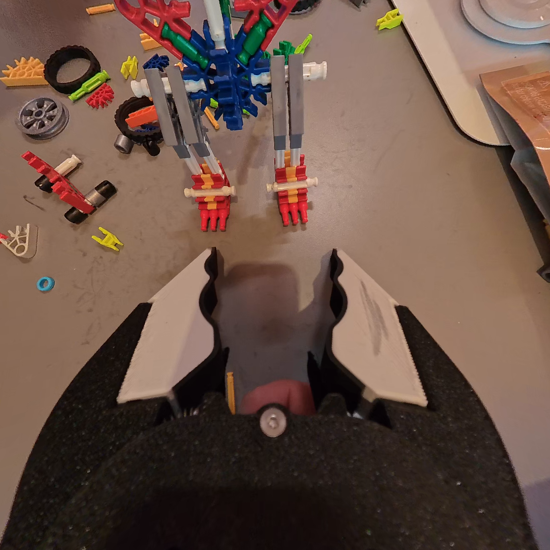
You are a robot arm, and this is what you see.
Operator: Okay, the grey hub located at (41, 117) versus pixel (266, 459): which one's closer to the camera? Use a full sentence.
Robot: Looking at the grey hub located at (41, 117) and pixel (266, 459), what sits nearer the lens is pixel (266, 459).
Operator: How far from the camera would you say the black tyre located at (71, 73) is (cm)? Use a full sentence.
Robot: Along the camera's viewing axis, the black tyre located at (71, 73) is 20.0 cm out.
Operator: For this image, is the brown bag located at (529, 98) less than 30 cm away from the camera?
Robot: Yes.
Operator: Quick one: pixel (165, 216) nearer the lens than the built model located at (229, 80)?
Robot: No.
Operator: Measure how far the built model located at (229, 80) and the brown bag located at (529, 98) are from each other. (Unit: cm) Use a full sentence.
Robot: A string stretched from the built model located at (229, 80) to the brown bag located at (529, 98) would measure 20.3 cm.
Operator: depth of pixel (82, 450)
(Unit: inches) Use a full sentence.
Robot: The distance from the camera to pixel (82, 450) is 2.0 in.
